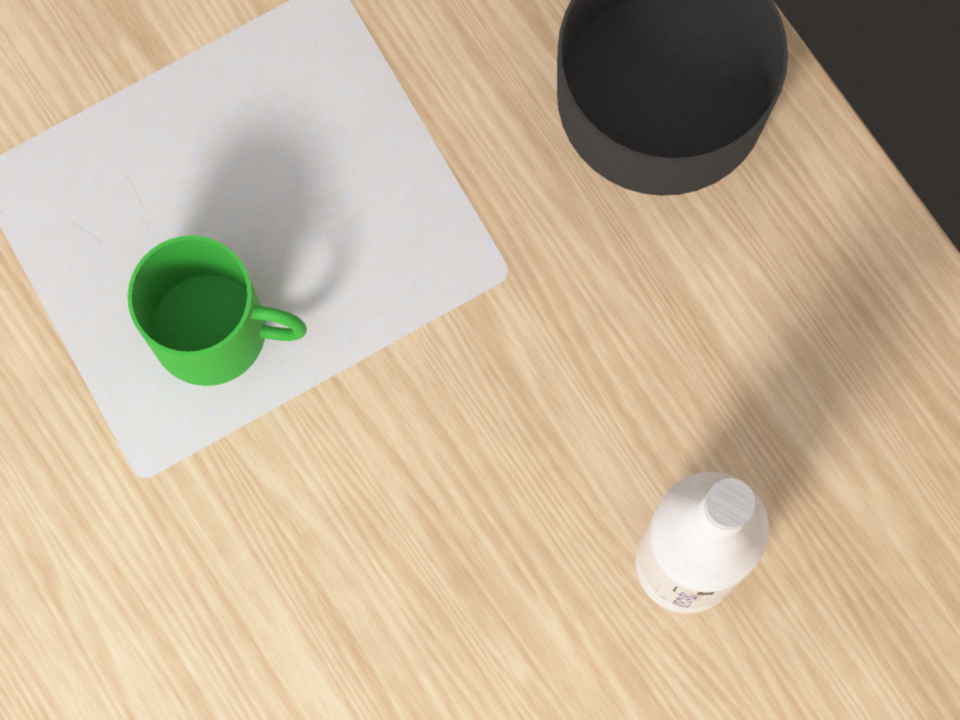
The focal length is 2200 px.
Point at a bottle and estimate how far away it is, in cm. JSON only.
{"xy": [701, 542], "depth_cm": 141.0}
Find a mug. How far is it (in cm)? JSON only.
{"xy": [202, 311], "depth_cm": 167.4}
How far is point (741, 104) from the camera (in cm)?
170.9
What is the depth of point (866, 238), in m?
1.690
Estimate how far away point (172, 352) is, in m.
1.562
